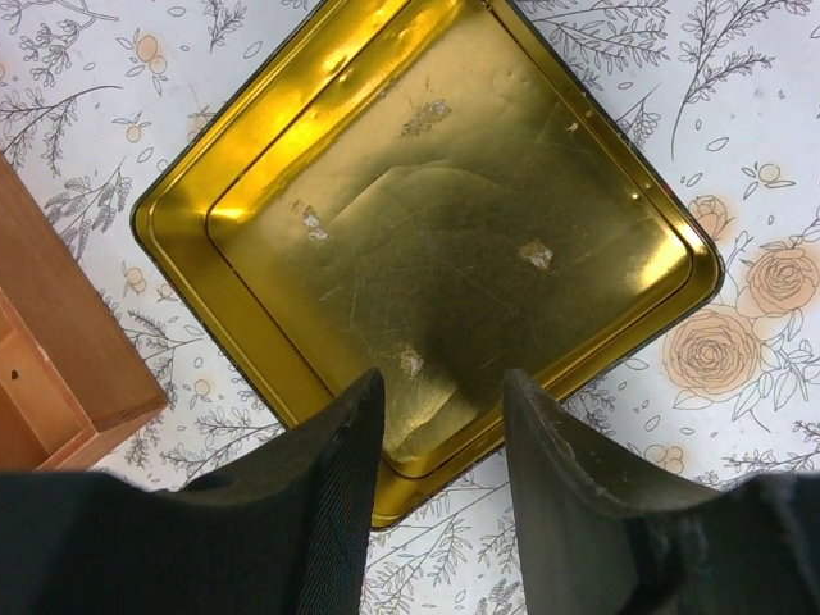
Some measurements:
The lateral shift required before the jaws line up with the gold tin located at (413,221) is 1.5 centimeters to the left.
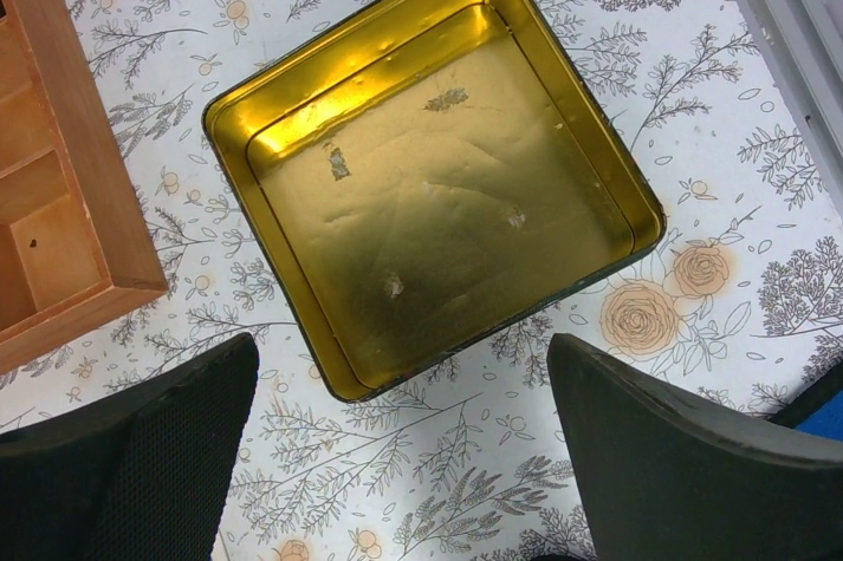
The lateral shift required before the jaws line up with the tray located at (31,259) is 23.9 centimeters to the left.
